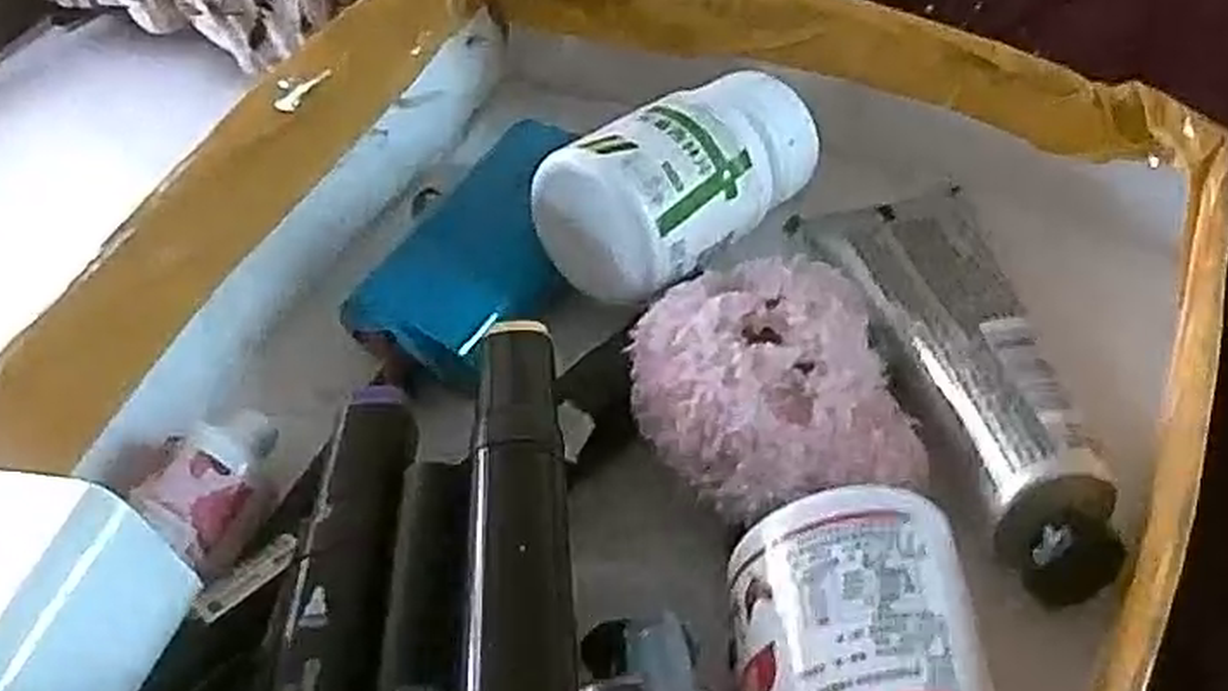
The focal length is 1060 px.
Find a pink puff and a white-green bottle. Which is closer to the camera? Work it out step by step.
Pink puff: pixel (769, 394), depth ~ 16.3 cm
White-green bottle: pixel (677, 182), depth ~ 18.5 cm
Depths: 16.3 < 18.5
Answer: pink puff
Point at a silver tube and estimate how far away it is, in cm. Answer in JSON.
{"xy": [988, 386], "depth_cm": 15.7}
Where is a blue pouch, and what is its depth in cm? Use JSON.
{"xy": [458, 265], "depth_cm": 20.8}
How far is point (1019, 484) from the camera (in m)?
0.145
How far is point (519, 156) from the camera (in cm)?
22.4
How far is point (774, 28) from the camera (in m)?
0.211
